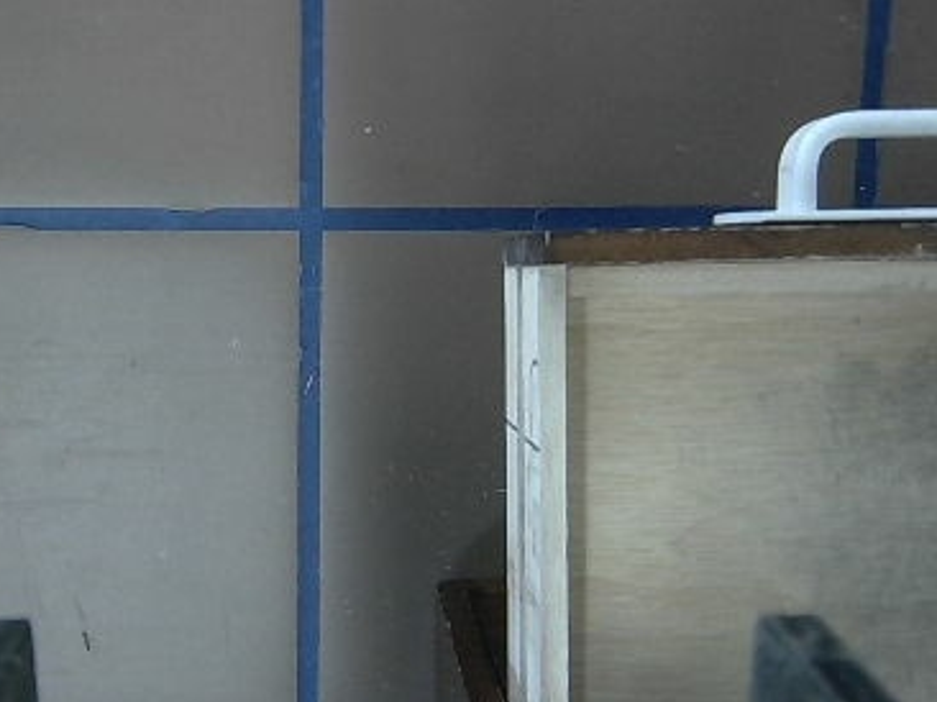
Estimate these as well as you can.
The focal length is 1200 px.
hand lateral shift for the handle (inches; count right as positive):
6
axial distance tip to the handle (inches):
9
